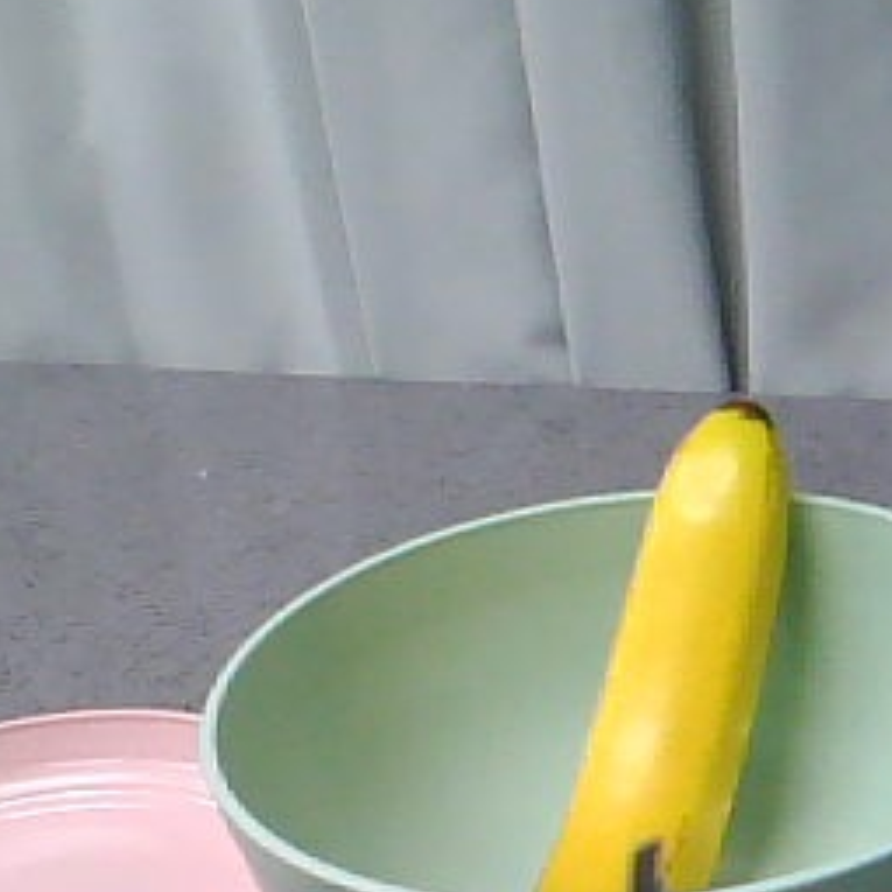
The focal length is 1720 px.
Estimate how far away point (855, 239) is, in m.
0.80
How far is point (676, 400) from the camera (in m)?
0.85
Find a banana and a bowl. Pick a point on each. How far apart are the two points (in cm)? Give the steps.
Banana: pixel (673, 729), depth ≈ 42.6 cm
Bowl: pixel (393, 729), depth ≈ 46.4 cm
Gap in the image plane ≈ 7.4 cm
Depth gap = 46.4 - 42.6 = 3.8 cm
Straight-line distance = sqrt(gap in the image plane^2 + depth gap^2) = sqrt(7.4^2 + 3.8^2) = 8.3 cm
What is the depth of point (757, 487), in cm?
44.6
